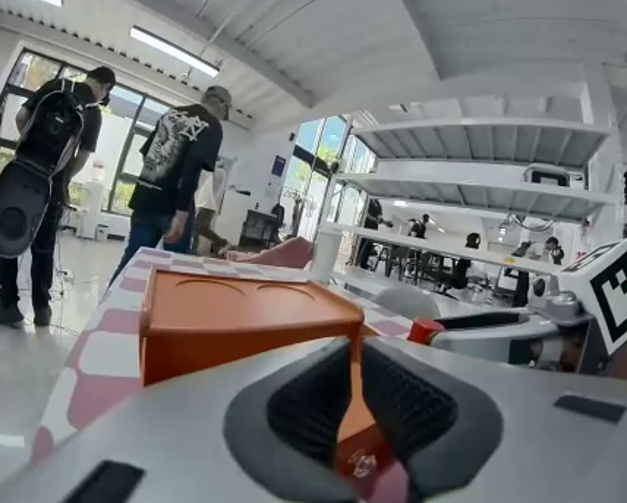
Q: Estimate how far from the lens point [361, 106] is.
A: 243.0 centimeters.
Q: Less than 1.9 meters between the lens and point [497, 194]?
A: Yes.
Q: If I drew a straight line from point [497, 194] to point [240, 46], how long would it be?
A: 317.1 centimeters.
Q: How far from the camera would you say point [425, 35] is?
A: 123.1 centimeters.
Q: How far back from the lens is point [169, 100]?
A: 330.2 centimeters.
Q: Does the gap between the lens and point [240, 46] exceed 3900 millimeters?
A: No.
